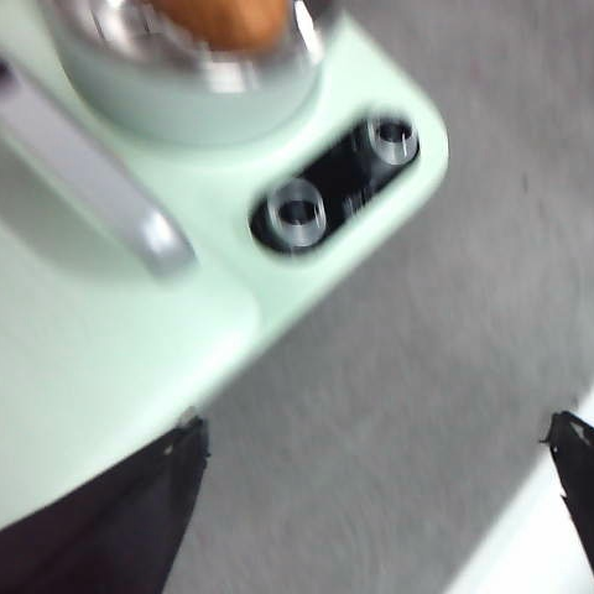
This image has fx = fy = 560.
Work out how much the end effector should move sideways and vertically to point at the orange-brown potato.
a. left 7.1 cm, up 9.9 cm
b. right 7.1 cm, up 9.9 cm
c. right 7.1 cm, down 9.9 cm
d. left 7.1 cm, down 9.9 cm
a.
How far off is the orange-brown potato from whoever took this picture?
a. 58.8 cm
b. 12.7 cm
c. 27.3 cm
c.
